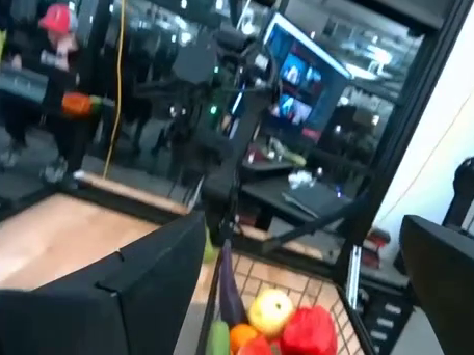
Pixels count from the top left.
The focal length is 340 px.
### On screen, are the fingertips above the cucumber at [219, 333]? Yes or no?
Yes.

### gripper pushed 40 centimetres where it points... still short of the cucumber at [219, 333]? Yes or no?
No.

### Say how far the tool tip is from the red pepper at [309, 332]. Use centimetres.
Roughly 42.7 centimetres.

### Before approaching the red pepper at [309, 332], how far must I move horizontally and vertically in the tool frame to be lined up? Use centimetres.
Right by 3.9 centimetres / down by 32.5 centimetres.

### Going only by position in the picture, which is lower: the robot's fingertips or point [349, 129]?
The robot's fingertips.

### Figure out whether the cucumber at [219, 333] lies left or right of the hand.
Left.

